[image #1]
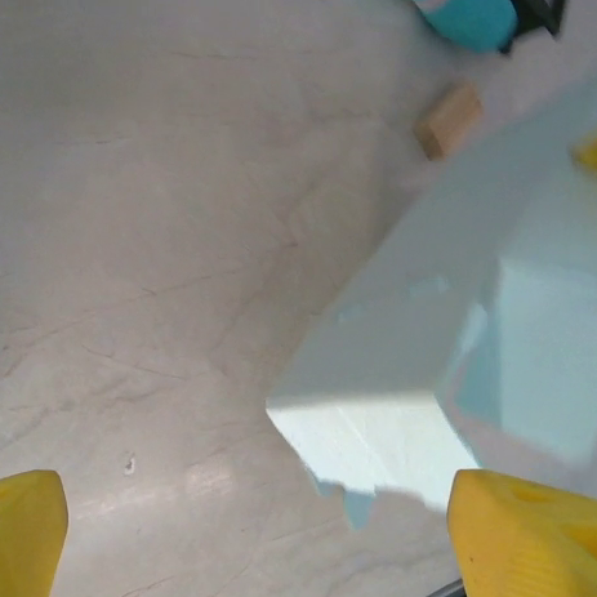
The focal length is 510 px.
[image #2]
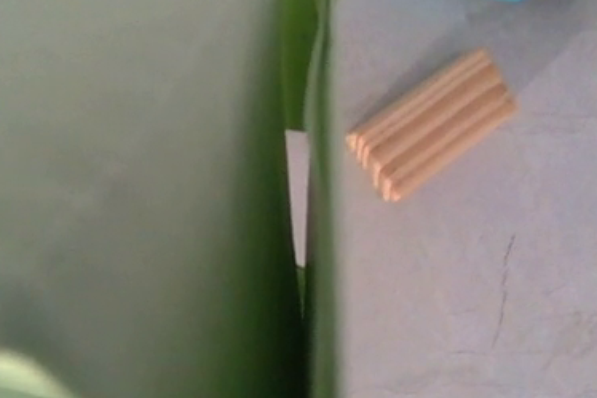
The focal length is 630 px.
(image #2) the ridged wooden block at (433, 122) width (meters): 0.030
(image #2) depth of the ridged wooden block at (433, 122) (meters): 0.228
